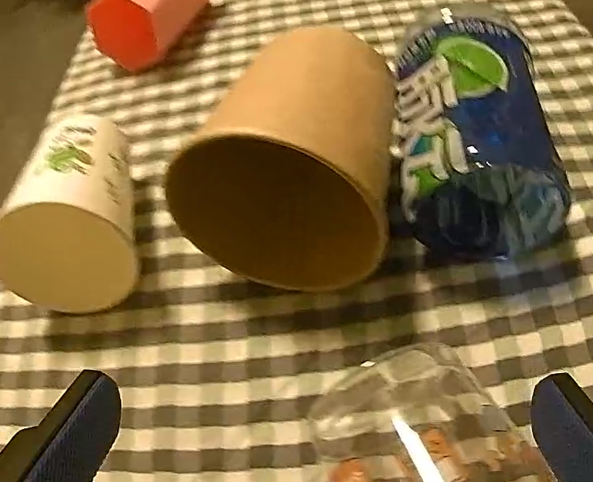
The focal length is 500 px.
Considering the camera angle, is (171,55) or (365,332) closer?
(365,332)

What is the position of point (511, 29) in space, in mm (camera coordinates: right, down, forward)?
(97, -97, 199)

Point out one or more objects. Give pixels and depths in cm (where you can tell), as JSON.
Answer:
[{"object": "white cup", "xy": [67, 222], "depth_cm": 18.6}, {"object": "pink cup", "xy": [153, 10], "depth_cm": 29.3}, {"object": "checked cloth", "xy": [214, 376], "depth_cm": 20.0}, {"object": "blue bottle", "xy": [478, 141], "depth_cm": 16.2}, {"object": "brown cup", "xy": [291, 165]}]

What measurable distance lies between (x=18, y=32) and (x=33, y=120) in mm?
685

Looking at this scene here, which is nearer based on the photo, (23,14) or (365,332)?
(365,332)

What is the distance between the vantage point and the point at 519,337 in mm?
184

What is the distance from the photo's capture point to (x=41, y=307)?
0.233 m

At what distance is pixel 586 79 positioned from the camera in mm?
257

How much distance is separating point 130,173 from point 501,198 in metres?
0.175

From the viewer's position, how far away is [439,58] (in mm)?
192

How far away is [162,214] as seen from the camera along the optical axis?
0.253 meters

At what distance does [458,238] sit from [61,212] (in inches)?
6.35

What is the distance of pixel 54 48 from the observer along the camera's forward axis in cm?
141.2

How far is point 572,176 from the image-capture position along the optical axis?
220 mm

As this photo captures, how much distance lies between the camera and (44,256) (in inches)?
7.71

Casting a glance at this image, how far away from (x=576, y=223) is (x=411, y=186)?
90 mm

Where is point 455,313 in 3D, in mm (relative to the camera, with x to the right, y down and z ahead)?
(65, 30, 197)

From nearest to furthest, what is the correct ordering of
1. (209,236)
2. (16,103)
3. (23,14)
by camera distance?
(209,236) → (16,103) → (23,14)
